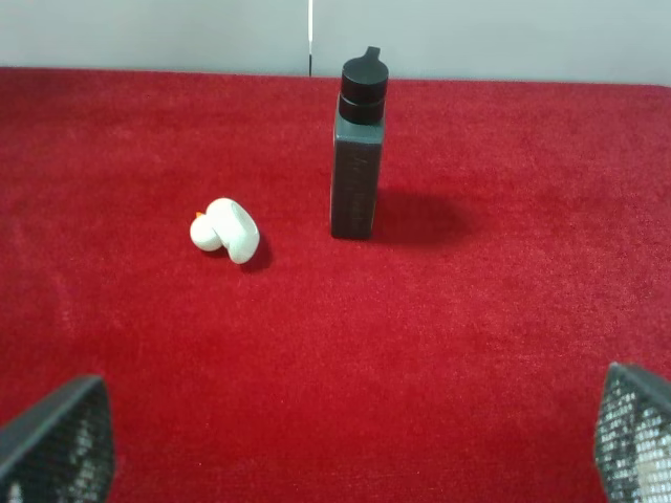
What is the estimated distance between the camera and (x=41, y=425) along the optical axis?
90 mm

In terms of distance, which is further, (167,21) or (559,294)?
(167,21)

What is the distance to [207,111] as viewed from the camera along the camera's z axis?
2.022 feet

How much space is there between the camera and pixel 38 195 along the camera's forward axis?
0.531 meters

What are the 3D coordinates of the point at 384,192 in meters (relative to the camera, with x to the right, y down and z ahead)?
(0.040, -0.052, 0.554)

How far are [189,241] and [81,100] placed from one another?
8.63 inches

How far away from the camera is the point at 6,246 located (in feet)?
1.616

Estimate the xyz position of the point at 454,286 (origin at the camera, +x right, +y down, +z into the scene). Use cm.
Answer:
(8.9, 2.6, 48.9)

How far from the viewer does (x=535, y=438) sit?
41.1 cm

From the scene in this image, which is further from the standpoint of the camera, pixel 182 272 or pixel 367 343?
pixel 182 272

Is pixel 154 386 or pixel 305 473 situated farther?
pixel 154 386

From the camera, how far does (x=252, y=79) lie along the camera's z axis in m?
0.656

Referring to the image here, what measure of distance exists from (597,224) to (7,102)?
1.795 feet

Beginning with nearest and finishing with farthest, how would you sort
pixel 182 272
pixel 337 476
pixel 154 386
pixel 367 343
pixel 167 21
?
pixel 337 476 < pixel 154 386 < pixel 367 343 < pixel 182 272 < pixel 167 21

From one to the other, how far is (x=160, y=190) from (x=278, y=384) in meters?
0.212

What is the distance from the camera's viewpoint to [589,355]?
17.87 inches

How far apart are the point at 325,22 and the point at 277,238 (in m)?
0.271

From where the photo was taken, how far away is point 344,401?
420mm

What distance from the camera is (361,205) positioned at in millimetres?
486

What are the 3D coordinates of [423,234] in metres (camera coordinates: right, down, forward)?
(0.070, -0.015, 0.524)

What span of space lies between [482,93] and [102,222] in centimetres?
39.3

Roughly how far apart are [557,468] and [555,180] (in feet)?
0.891

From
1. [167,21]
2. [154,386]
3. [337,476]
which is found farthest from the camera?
[167,21]
